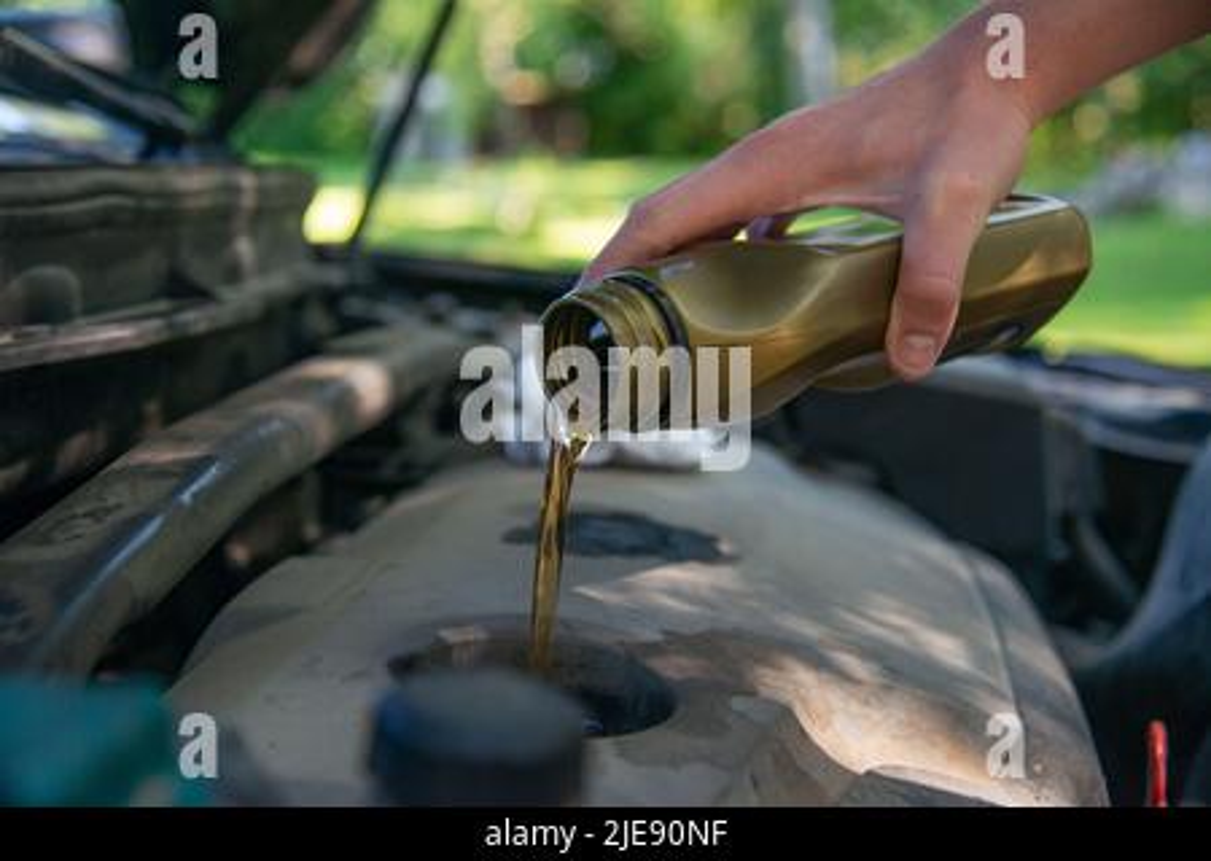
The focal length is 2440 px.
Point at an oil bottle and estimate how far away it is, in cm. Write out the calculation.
Position in the image: (830, 300)
Edges: (544, 332), (1088, 267)
Apparent span = sqrt((1088 - 544)**2 + (332 - 267)**2) = 548 px
Physical span ~ 21.1 cm
Distance = focal length * physical span / apparent span = 2440 * 21.1 / 548 = 93.9 cm
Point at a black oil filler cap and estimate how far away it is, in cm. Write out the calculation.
Position in the image: (477, 741)
Edges: (372, 738), (579, 743)
Apparent span = sqrt((579 - 372)**2 + (743 - 738)**2) = 207 px
Physical span ~ 6.2 cm
Distance = focal length * physical span / apparent span = 2440 * 6.2 / 207 = 73.1 cm
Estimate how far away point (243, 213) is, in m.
1.235
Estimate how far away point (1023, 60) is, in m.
0.979
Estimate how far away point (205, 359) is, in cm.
118.2
